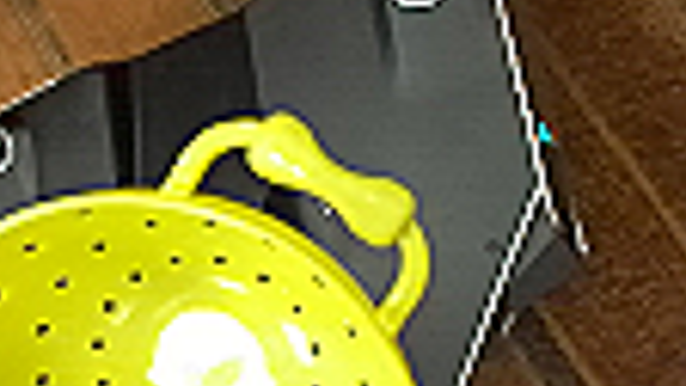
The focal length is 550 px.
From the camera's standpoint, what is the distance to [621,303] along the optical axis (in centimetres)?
67.0

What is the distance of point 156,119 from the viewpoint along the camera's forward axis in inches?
23.25

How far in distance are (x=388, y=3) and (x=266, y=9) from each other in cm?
12.2

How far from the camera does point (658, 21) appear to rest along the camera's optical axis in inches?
25.77

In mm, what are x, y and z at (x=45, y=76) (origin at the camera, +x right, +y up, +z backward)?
(-539, 212, -1003)

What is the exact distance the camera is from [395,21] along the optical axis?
0.470 meters

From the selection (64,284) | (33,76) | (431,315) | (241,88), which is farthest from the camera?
(33,76)

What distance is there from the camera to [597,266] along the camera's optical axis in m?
0.680

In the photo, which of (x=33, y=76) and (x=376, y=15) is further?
(x=33, y=76)

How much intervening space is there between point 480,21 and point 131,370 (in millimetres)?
388

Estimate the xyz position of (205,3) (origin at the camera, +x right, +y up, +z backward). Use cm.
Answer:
(-21.6, 29.7, -87.7)

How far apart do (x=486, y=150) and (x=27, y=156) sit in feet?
1.660

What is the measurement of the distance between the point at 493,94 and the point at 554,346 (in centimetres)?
40.3

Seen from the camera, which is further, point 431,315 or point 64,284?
point 431,315

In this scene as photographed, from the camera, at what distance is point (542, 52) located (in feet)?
2.311

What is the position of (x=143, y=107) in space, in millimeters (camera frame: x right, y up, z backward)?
(-215, 93, -599)

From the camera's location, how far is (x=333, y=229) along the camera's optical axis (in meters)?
0.484

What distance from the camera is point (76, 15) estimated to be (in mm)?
969

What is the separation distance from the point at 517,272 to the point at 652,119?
0.368m

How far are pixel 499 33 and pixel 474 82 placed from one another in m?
0.040

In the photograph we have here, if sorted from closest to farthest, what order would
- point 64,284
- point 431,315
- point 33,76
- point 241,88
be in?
1. point 64,284
2. point 431,315
3. point 241,88
4. point 33,76

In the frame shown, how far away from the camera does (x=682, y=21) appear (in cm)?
64.7

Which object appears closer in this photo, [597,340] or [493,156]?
[493,156]
